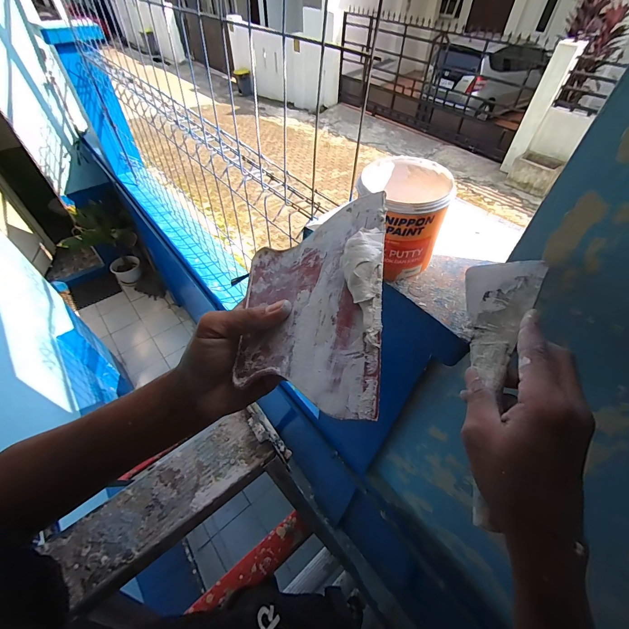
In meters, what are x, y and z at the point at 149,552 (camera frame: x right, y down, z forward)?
(-0.186, 0.268, 0.348)

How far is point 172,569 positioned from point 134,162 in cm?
221.3

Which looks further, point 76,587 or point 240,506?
point 240,506

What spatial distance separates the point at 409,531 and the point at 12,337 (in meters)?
1.89

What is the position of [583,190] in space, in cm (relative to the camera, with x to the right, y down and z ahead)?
(21.4, -9.9, 24.7)

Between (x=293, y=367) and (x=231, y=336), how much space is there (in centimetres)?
6.2

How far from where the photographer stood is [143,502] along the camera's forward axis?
0.37m

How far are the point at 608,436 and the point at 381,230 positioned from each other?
0.34m

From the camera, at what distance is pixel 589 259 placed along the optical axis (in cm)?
26.7

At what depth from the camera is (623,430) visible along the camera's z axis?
0.32m

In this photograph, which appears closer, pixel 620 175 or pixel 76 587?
pixel 620 175

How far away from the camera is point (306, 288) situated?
0.25 m

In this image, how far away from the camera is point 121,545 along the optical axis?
34.7cm

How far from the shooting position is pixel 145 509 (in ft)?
1.21

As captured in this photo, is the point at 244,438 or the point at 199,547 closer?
the point at 244,438

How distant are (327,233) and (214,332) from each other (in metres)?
0.12

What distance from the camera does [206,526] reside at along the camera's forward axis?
1.96 meters

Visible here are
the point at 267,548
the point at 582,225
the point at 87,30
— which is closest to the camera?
the point at 582,225

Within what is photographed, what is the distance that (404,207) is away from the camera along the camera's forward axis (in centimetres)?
32.7

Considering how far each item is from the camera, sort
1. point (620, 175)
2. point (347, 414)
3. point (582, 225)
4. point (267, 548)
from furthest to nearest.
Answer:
point (267, 548)
point (582, 225)
point (620, 175)
point (347, 414)

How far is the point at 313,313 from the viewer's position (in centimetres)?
23.0

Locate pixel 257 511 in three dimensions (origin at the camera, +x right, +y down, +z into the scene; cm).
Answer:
(-38.4, 132.1, 207.2)

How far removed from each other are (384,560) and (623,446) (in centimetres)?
193.1
